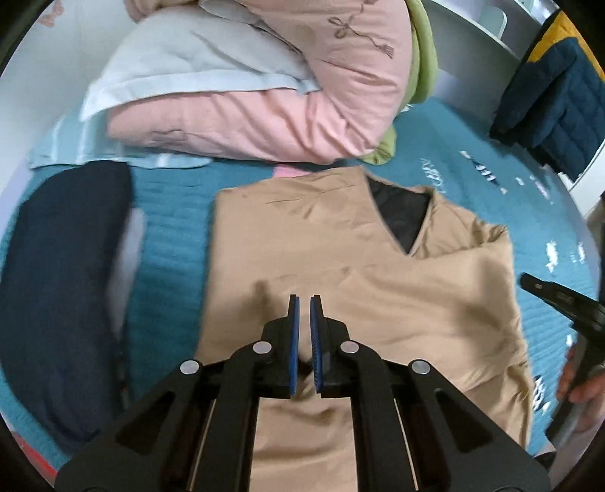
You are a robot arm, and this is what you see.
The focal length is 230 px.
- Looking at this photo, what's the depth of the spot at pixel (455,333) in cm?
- 21.1cm
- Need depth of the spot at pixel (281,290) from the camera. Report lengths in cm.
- 20.0cm
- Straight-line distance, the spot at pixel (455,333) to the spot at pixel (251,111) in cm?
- 36.4cm
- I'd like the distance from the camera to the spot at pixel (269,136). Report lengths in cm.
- 27.6cm
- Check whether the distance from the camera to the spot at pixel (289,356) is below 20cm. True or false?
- true
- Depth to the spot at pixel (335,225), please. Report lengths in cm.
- 24.7cm
